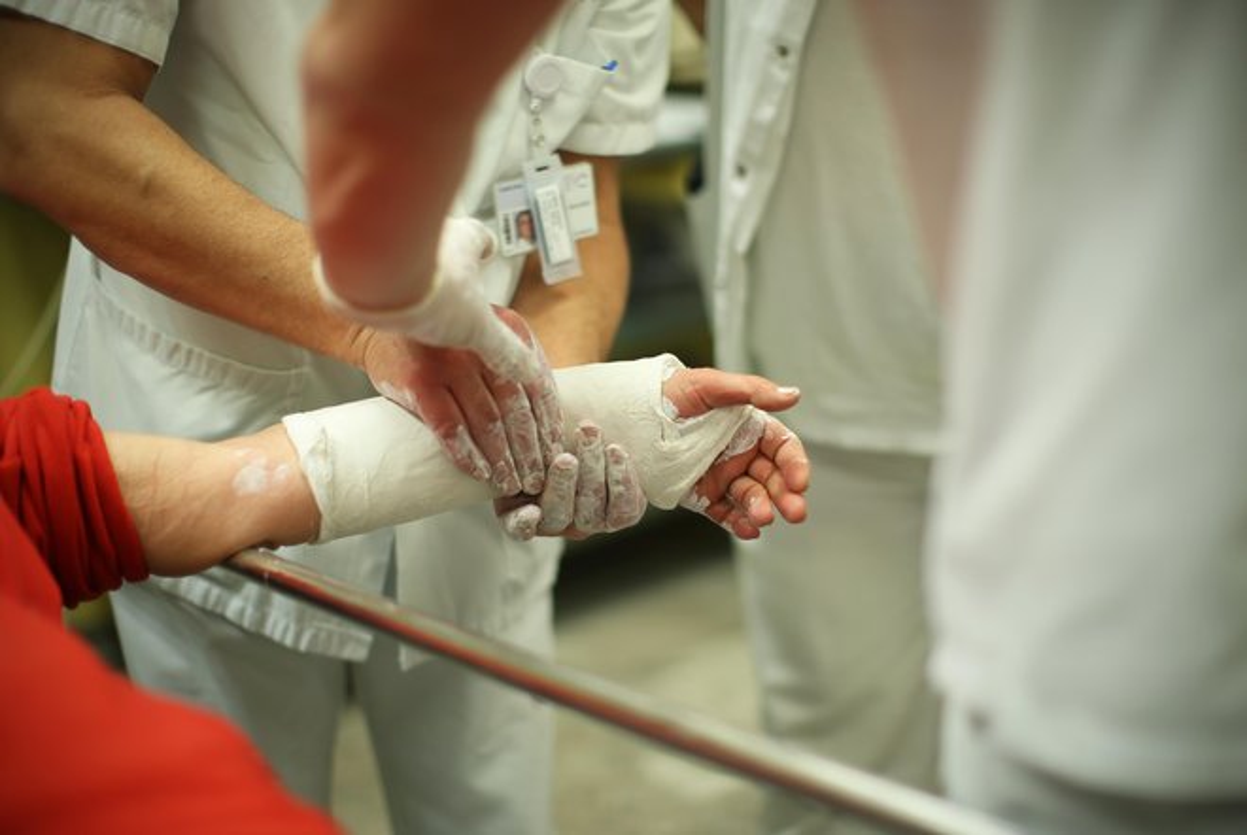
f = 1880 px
Give me the depth of the pocket on scrub top. Use meters. Round it. Digits only. 1.2
camera to the id badge at 548,214 distance pls
Use meters. Round it. Digits only. 1.3
Is the spot at pixel 864,654 more remote from the camera than the spot at pixel 533,144? yes
Which is nearer in depth, the spot at pixel 1246,116 or the spot at pixel 854,255? spot at pixel 1246,116
Find the distance between the pocket on scrub top at 169,378 and the id badge at 548,214. Use meters. Round it. Digits only. 0.3
